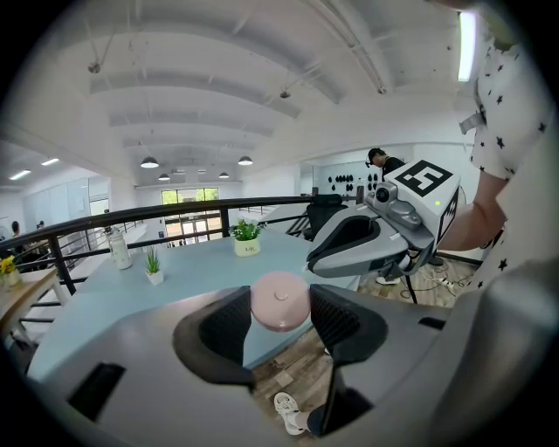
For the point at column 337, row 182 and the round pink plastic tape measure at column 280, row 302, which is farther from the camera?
the point at column 337, row 182
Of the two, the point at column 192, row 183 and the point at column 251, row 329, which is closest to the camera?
the point at column 251, row 329
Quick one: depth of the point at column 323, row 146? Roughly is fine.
about 3.5 metres
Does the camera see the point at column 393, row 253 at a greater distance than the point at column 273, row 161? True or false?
false
